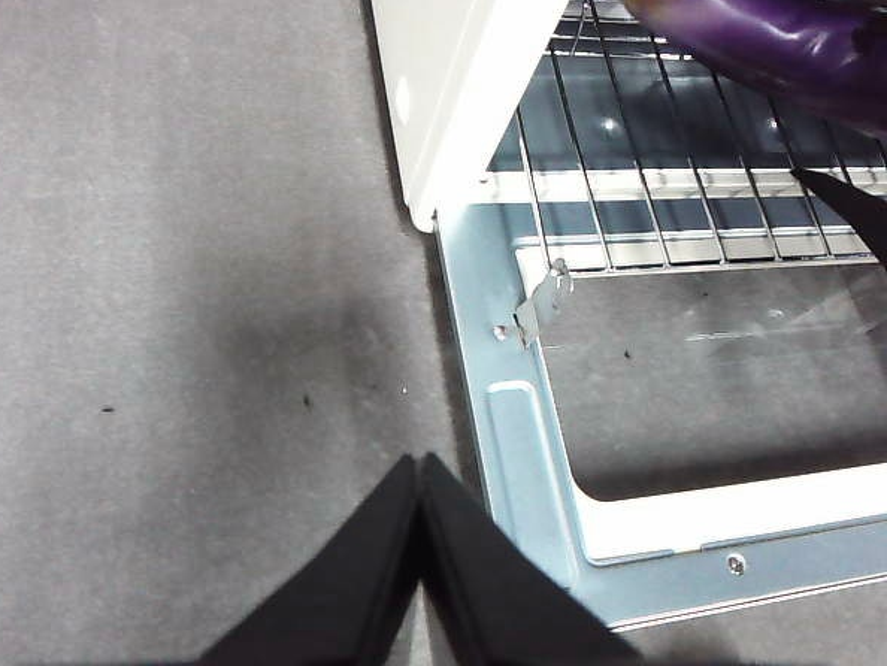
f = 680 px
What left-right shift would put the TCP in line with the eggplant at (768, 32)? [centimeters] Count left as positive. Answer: -11.9
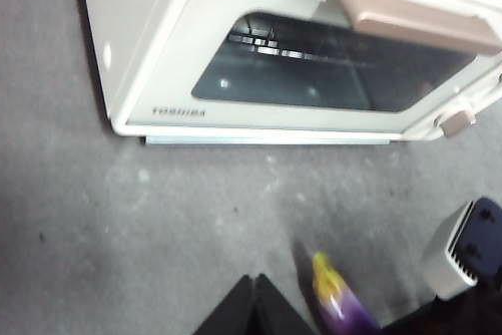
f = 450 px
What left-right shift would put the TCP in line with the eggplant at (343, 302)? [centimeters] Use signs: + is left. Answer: -6.3
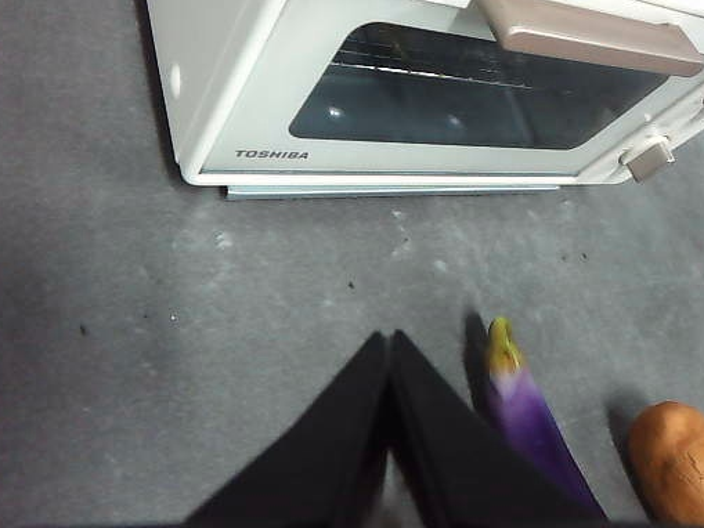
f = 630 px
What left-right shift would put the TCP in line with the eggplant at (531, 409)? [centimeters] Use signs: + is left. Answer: -8.3
